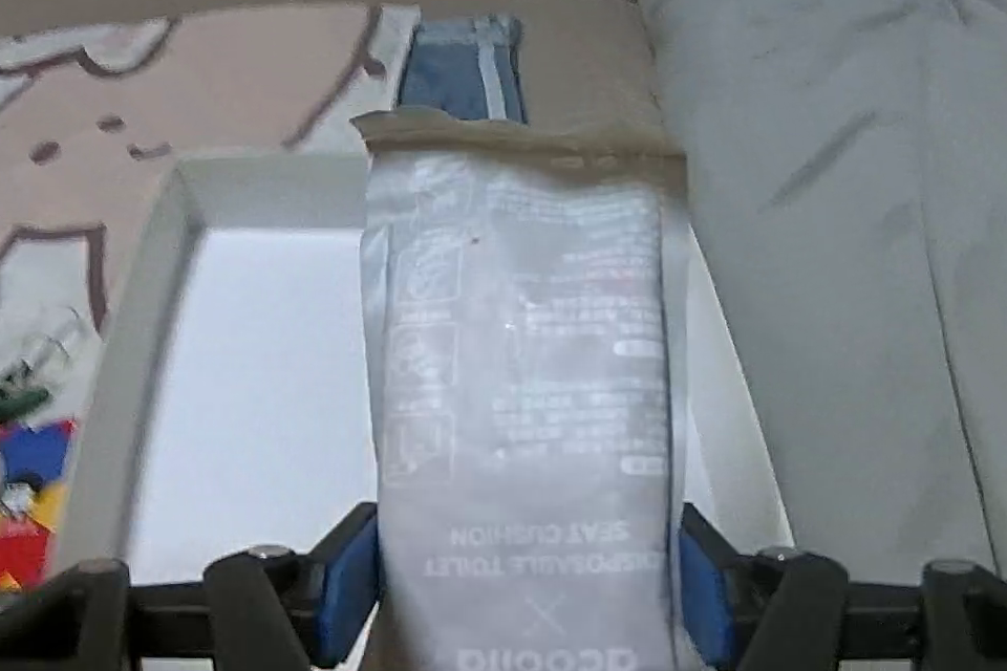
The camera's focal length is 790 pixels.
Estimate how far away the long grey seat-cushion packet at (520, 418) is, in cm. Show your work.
Actual span ≈ 5.0 cm
Endpoints: (372, 421), (684, 416)
Apparent span = √((684 − 372)² + (421 − 416)²) = 312 px
Distance from the camera = focal length × actual span / apparent span = 790 × 5.0 / 312 = 12.7 cm
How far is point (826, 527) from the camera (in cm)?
27.5
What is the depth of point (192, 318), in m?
0.368
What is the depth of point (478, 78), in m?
0.514
